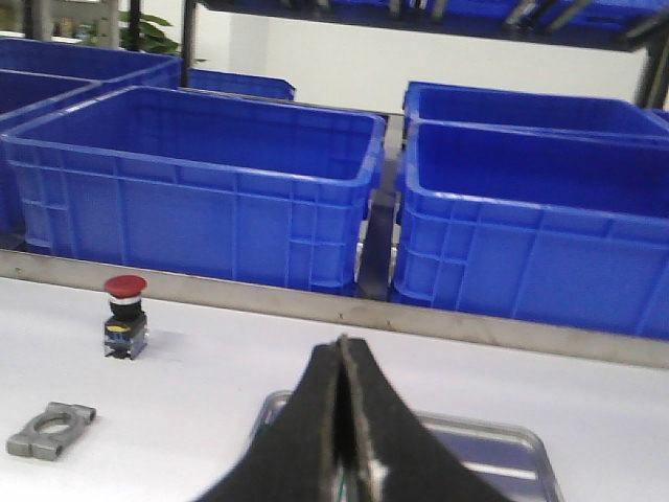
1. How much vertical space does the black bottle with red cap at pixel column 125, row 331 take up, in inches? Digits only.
2.9
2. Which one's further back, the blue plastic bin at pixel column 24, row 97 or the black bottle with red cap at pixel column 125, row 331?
blue plastic bin
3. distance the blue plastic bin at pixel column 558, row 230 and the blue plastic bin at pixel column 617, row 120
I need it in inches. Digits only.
25.5
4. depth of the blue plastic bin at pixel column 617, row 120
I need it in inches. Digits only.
40.8
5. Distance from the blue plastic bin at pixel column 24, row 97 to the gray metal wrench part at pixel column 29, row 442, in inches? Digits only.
27.7
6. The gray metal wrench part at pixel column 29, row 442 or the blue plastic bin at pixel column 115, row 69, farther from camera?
blue plastic bin
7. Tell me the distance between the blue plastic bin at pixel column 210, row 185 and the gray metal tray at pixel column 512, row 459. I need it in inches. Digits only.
15.6
